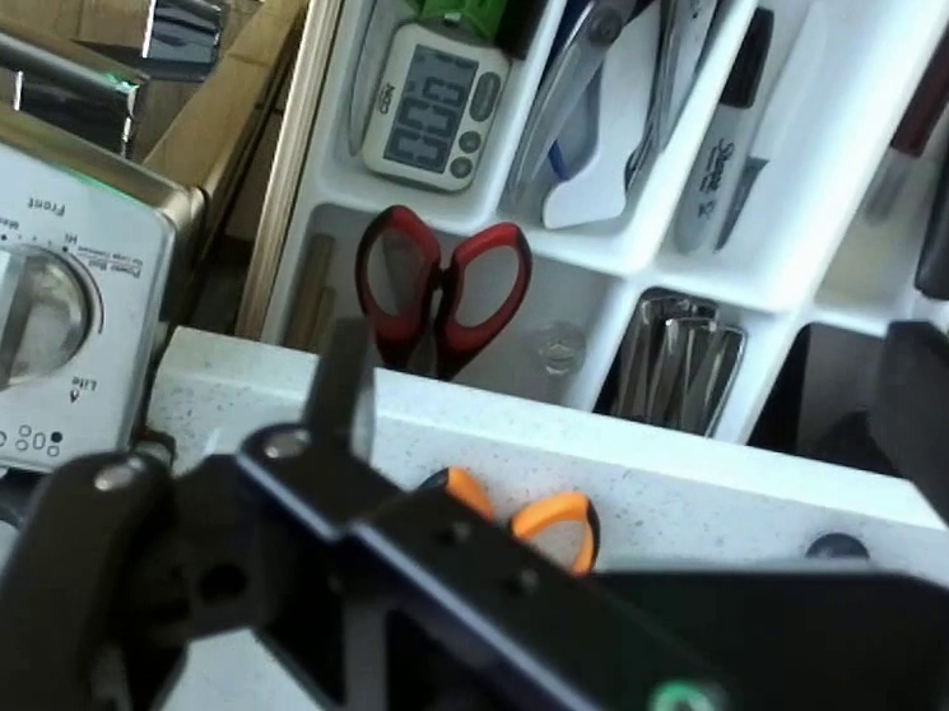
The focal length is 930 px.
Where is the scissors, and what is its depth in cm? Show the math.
Pixel: (395, 235)
Edge pixels: (356, 281), (518, 308)
Span in the image = √((518 − 356)² + (308 − 281)²) = 164 px
Real span ≈ 9.0 cm
Depth = focal length × real span ÷ span in the image = 930 × 9.0 ÷ 164 = 51.0 cm
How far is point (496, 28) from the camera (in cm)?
48.3
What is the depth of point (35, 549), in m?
0.096
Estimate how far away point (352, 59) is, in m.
0.461
